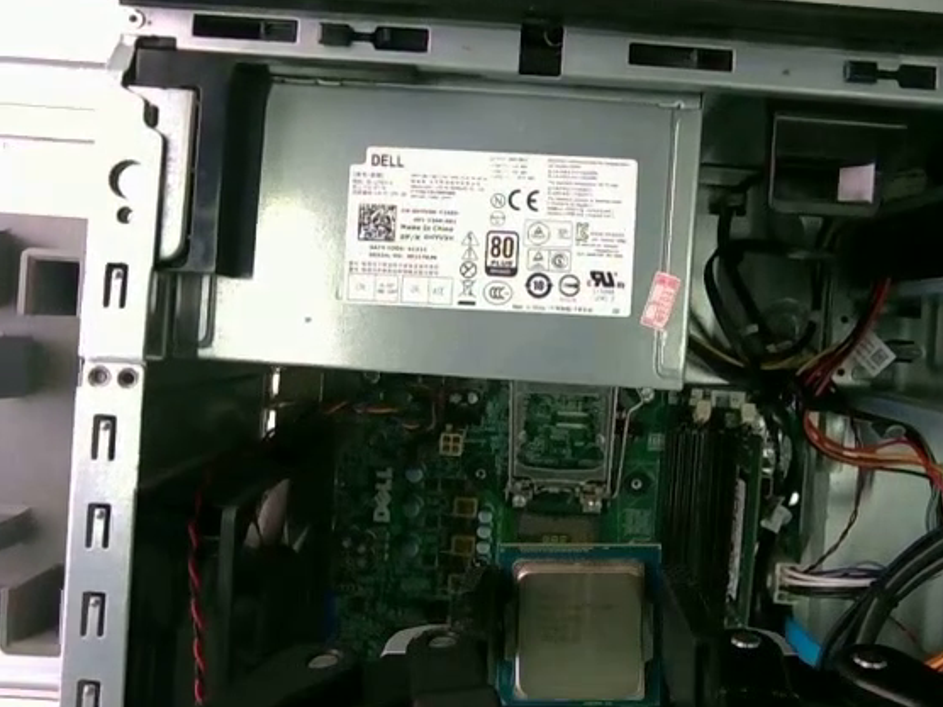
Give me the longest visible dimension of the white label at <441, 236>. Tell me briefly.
Around 0.08 m long.
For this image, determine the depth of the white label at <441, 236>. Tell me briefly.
It's 0.18 m away.
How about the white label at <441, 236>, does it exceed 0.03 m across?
yes
